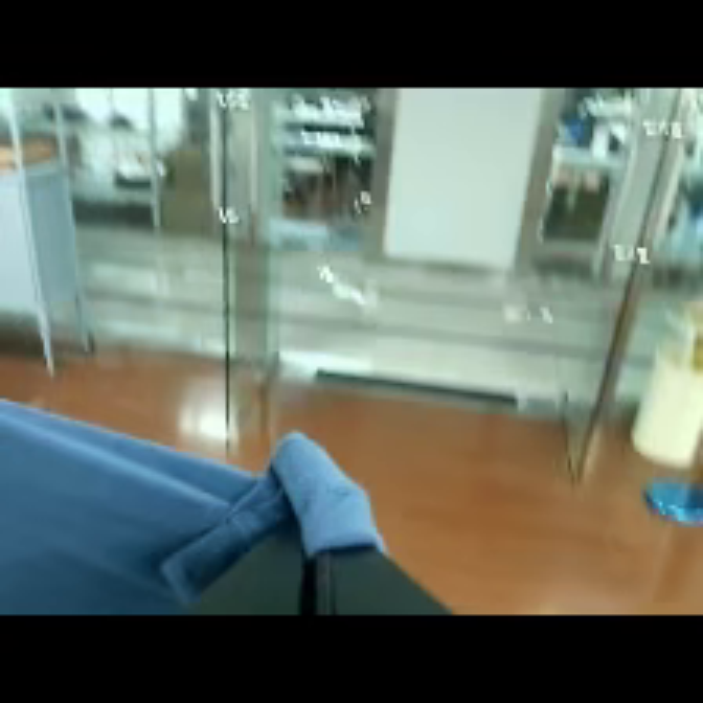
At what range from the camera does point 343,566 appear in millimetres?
153

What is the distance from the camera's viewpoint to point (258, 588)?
0.141 meters
